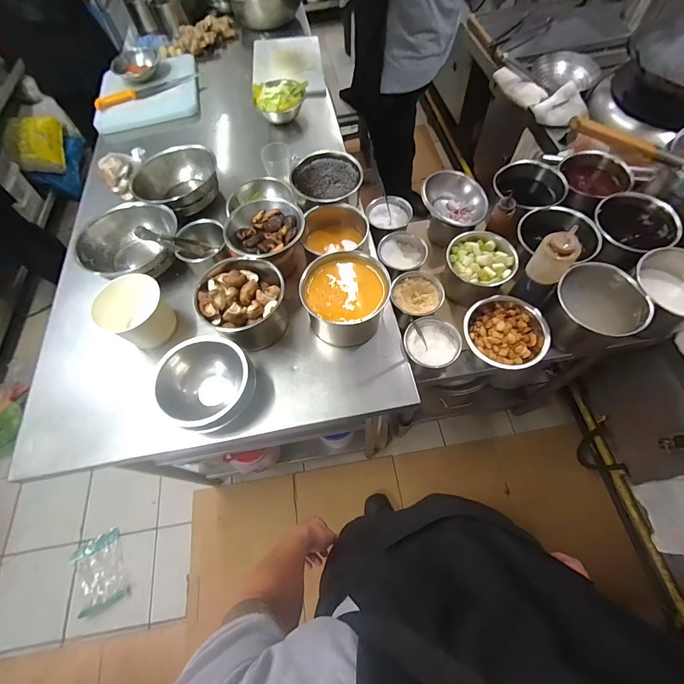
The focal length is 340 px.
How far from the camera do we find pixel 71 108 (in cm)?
147.4

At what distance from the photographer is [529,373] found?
138.9 centimetres

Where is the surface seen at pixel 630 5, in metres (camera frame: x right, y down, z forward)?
(1.160, -1.350, 1.360)

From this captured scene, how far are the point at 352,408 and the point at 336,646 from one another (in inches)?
18.58

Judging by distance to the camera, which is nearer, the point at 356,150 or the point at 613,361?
the point at 613,361

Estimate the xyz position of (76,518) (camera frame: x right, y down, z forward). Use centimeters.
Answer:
(-110.4, 73.3, 140.7)

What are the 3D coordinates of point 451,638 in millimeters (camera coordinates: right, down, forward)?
(66, 180, 206)

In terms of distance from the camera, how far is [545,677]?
178 mm

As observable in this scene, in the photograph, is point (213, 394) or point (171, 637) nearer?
point (213, 394)

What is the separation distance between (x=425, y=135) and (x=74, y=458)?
2417 mm

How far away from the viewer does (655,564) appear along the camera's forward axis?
1.10 meters

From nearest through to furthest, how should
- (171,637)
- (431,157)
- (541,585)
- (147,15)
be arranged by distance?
1. (541,585)
2. (171,637)
3. (147,15)
4. (431,157)

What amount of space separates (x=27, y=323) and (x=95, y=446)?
160.8 cm

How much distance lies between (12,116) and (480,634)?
300.2cm

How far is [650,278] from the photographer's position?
81.0cm

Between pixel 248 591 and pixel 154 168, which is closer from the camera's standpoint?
pixel 248 591

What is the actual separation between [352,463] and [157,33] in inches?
78.63

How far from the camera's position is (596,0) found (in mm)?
1496

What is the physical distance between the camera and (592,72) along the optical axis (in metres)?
1.26

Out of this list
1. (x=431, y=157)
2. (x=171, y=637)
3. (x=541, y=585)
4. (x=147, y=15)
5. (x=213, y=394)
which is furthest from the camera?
(x=431, y=157)

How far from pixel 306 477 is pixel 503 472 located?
0.81 meters

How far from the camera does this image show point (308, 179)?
834 mm

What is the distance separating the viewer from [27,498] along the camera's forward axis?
55.99 inches
